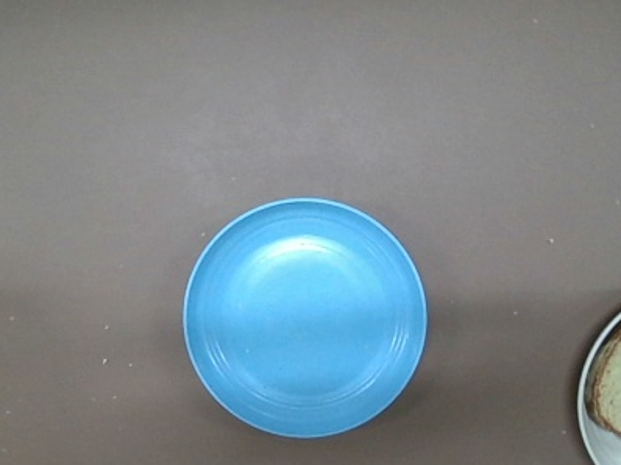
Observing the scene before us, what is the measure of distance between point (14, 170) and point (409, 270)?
0.35 metres

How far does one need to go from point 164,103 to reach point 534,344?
1.224 ft

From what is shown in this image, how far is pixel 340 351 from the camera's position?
511 millimetres

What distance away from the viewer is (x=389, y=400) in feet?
1.63

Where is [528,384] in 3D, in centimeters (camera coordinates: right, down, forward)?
(18.5, 13.1, 52.0)

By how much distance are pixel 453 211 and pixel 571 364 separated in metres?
0.17

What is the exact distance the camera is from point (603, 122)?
516 mm

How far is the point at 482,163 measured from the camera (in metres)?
0.52

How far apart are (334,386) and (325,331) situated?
0.05m

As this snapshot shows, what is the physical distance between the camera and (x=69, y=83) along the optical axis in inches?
20.05

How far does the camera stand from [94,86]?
510mm

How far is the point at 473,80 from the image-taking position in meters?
0.51

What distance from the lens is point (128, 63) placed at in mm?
510

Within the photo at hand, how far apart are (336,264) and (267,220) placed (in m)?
0.07

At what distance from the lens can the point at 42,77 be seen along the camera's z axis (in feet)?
1.67

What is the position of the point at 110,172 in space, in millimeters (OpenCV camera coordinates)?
(-172, -51, 512)

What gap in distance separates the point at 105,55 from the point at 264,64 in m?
0.14

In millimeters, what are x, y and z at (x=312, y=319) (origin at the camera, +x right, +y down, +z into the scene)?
(1, 74, 510)
